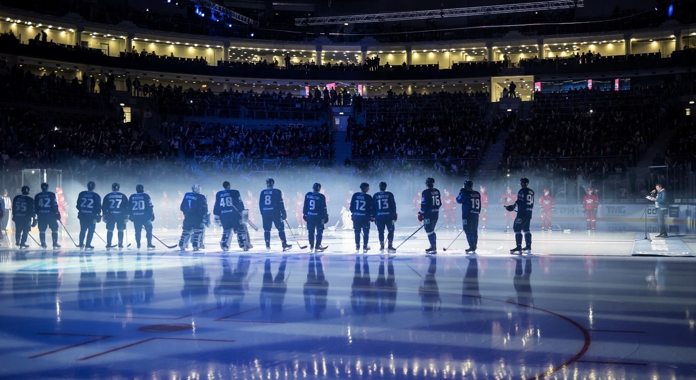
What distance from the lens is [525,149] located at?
3597 centimetres

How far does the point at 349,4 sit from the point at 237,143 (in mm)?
24385

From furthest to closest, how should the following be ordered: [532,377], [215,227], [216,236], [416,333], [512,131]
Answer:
[512,131] → [215,227] → [216,236] → [416,333] → [532,377]

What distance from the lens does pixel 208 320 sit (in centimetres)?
794

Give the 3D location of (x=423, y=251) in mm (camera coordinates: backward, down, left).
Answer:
(-17750, 1684, -2050)

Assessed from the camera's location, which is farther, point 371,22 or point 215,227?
point 371,22

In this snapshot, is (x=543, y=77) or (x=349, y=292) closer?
(x=349, y=292)

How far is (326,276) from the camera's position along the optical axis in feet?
40.5

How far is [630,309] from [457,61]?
51231 mm

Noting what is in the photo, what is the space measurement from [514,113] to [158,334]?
37.3m

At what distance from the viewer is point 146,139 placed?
35.7 meters

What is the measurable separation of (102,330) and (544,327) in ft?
16.5

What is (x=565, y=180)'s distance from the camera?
28.8m

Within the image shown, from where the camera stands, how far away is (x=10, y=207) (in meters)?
22.9

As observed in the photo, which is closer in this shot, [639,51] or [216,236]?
[216,236]

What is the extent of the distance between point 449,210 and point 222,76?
93.3ft

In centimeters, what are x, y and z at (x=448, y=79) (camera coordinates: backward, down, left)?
(-5119, -871, -792)

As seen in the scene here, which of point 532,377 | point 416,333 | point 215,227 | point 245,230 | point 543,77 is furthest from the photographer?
point 543,77

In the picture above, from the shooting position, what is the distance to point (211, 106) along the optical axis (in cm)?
4291

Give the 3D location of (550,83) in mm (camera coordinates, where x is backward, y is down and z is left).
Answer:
(-49156, -8073, -15293)

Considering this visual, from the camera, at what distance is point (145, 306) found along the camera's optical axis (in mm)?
8977

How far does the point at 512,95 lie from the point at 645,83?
1140cm

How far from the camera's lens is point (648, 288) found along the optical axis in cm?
1046
